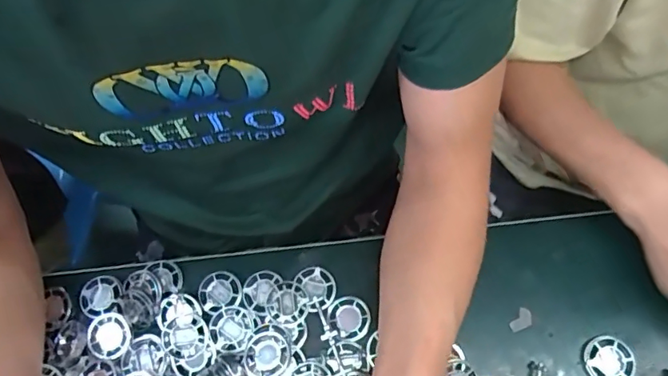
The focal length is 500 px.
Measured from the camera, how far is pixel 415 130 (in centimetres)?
38.1

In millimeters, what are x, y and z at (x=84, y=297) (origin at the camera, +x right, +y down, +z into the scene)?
(-233, 102, 467)

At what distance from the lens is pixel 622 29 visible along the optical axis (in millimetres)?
421

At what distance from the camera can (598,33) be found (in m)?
0.433

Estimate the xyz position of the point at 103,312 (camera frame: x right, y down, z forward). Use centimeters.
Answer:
(-21.1, 11.4, 45.7)

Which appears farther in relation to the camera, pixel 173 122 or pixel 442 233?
pixel 442 233

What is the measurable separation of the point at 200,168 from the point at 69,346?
211 mm

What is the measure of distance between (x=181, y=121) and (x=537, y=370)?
360mm

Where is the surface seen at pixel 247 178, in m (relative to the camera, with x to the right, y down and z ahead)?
(-0.078, -0.009, 0.448)

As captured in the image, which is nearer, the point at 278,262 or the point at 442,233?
the point at 442,233

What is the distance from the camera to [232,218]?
0.508 m

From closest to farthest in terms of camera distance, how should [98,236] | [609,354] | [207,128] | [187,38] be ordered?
1. [187,38]
2. [207,128]
3. [609,354]
4. [98,236]

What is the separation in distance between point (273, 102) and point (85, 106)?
0.116m

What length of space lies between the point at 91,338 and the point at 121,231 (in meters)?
0.586

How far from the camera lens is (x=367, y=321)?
0.449m

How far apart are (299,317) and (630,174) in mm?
306

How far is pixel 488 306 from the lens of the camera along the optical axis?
472 mm

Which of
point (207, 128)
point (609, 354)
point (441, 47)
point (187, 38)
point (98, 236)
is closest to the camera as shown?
point (187, 38)

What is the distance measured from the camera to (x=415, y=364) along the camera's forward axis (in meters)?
0.346

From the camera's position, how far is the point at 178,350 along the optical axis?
17.39 inches

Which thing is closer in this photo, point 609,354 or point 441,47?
point 441,47

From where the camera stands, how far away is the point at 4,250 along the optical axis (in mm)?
422

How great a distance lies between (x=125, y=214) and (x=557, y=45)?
84.6cm
